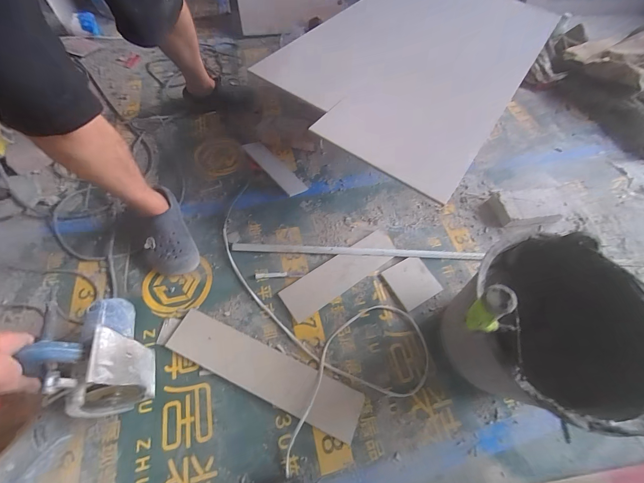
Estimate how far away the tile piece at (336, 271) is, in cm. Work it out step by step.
Opposite edges: (287, 309), (392, 241)
Real size ~ 33.0 cm
Apparent size = sqrt((392 - 287)**2 + (309 - 241)**2) = 125 px
Focal length ~ 280 px
Distance from the camera = focal length * real size / apparent size = 280 * 33.0 / 125 = 73.9 cm
